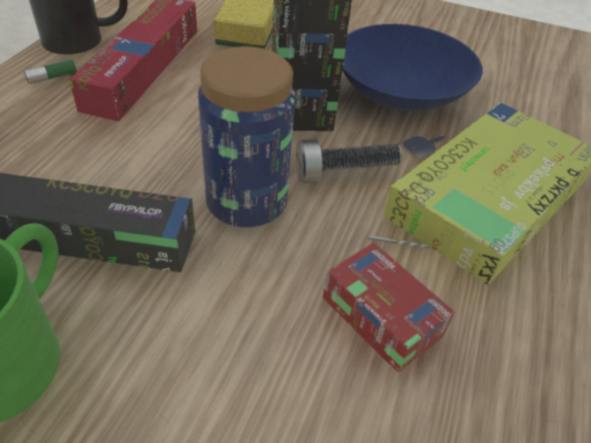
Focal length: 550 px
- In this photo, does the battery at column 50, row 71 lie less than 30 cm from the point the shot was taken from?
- No
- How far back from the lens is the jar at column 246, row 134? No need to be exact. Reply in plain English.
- It's about 37 cm away.
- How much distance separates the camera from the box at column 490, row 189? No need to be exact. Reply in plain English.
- That's 45 cm.
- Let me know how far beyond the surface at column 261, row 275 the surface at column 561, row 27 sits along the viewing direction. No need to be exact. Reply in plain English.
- Roughly 32 cm.
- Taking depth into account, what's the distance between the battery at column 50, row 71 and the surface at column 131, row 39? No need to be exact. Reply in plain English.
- Best guess: 9 cm.
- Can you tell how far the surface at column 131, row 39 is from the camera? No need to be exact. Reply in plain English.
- It's about 57 cm away.
